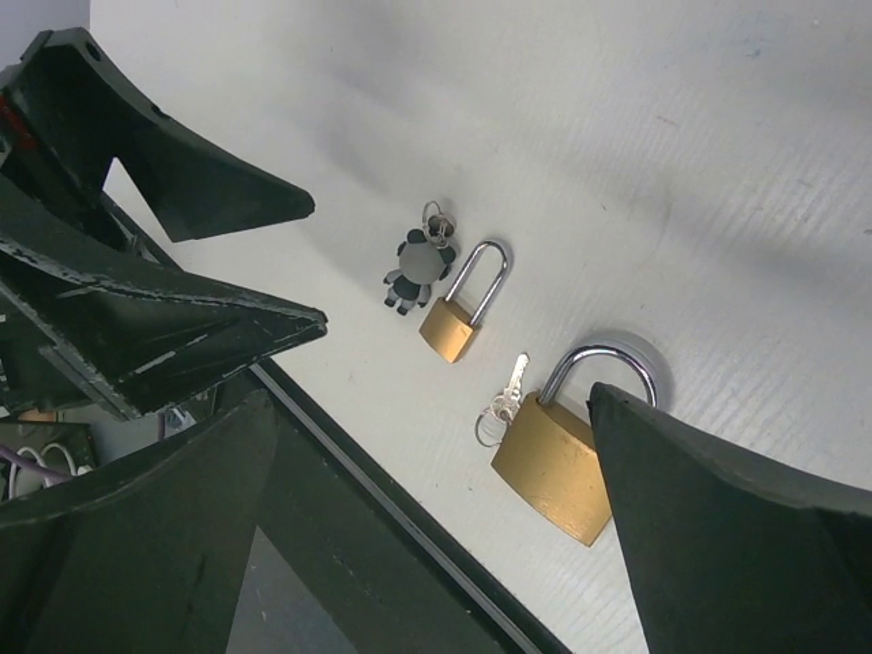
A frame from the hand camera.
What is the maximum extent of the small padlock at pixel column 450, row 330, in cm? about 7.0 cm
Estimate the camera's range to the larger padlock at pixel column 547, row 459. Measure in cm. about 26.8 cm
